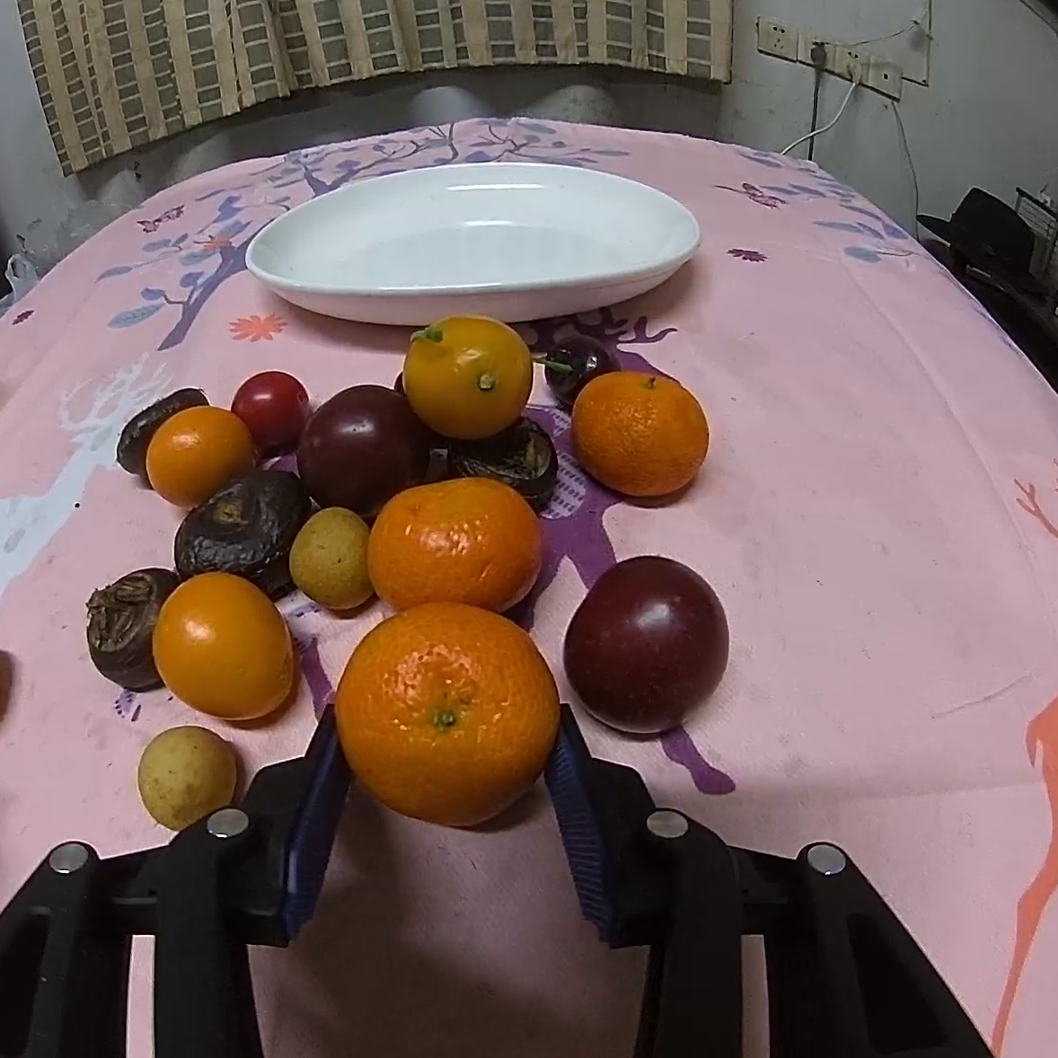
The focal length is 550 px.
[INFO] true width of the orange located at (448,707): 4.2 centimeters.
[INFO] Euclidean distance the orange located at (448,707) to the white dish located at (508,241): 30.0 centimeters.
